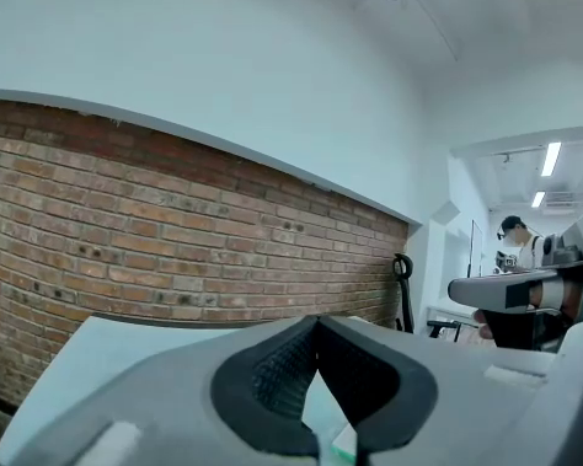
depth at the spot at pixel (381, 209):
41.8 inches
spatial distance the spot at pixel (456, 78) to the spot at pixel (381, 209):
71.7 inches
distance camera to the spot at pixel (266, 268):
31.3 inches
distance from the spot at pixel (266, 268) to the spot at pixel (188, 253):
12.4 inches
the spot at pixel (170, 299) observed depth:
24.1 inches
